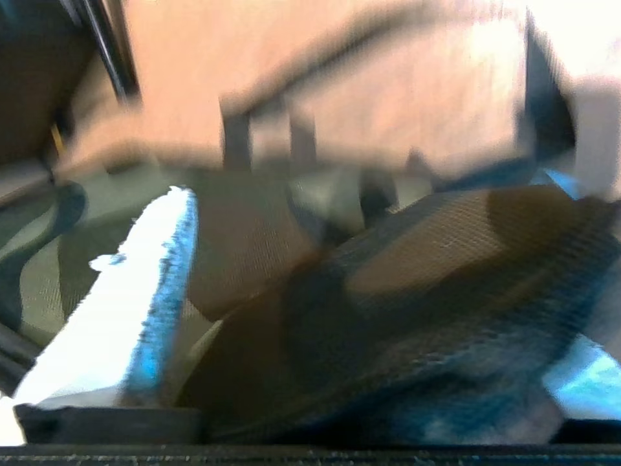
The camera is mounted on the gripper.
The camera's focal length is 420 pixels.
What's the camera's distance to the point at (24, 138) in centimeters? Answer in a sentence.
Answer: The camera sees the point at (24, 138) at a depth of 48.2 cm.
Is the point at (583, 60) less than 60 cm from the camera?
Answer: yes
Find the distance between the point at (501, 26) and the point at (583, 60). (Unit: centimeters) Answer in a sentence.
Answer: The vector from the point at (501, 26) to the point at (583, 60) has a length of 5.6 cm.
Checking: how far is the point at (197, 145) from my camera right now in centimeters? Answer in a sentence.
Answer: From the look of it, the point at (197, 145) is 45.0 cm from the camera.
